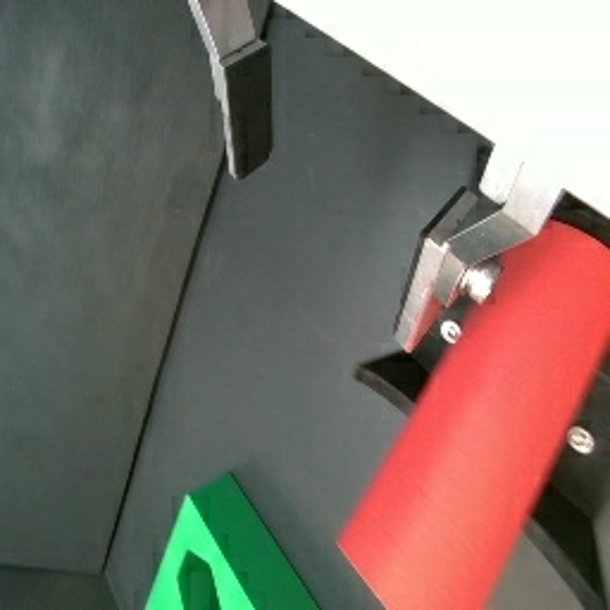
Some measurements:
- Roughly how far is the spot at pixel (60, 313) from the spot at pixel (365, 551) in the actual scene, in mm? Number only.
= 345
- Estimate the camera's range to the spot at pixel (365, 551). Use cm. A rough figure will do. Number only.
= 15
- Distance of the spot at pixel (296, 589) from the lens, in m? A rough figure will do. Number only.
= 0.30
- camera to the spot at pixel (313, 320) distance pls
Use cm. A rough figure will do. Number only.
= 30
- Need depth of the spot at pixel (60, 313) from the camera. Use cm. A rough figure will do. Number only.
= 36
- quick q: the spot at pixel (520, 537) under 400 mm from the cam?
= Yep
